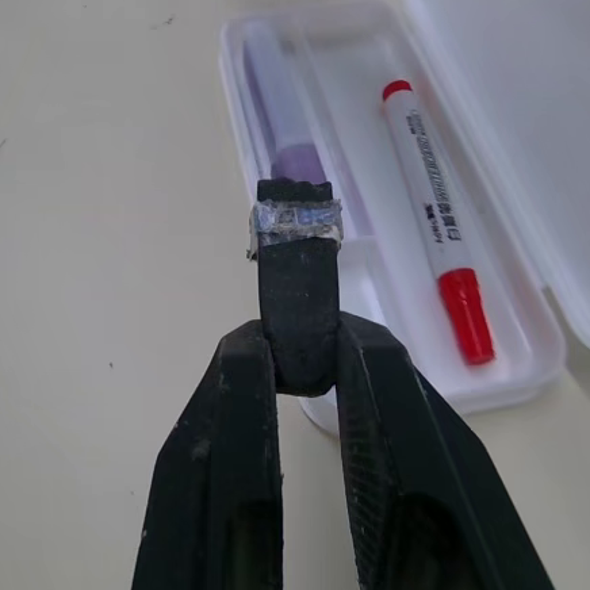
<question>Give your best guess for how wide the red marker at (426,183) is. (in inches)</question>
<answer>0.5 in.</answer>
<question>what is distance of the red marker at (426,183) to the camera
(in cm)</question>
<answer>20.0 cm.</answer>
